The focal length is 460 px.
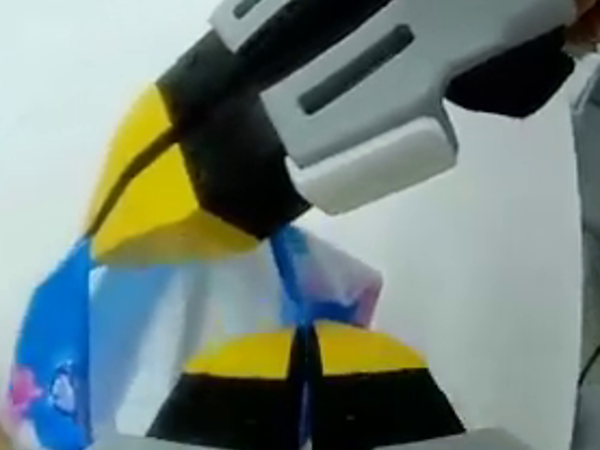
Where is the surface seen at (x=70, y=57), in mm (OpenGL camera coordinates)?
(-288, 194, -489)

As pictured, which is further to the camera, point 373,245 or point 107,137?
point 107,137

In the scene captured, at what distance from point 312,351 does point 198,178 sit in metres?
0.047

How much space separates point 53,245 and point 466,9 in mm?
354

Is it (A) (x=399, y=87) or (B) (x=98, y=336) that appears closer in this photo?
(A) (x=399, y=87)

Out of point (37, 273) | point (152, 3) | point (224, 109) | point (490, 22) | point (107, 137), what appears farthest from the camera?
point (152, 3)

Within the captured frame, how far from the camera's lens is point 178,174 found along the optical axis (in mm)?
99

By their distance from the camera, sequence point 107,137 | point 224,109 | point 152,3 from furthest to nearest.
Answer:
point 152,3
point 107,137
point 224,109

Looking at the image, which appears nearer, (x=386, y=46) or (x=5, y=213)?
(x=386, y=46)

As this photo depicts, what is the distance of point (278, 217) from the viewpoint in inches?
3.86

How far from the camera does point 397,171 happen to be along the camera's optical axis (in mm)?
85

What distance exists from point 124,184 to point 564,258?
383 millimetres

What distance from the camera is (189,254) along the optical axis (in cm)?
10.7

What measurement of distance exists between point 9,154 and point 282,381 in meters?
0.421

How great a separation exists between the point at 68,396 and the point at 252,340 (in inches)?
2.42

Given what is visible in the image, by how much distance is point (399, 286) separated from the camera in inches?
13.63

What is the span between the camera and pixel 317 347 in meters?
0.100

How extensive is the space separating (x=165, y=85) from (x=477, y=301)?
302 mm

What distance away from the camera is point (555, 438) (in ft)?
0.884

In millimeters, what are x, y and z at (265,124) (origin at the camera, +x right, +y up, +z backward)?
(-7, 20, -92)

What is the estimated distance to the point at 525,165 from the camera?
17.27 inches

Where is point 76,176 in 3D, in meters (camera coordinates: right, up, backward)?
(-0.202, 0.036, -0.380)

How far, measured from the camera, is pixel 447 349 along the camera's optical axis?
314mm
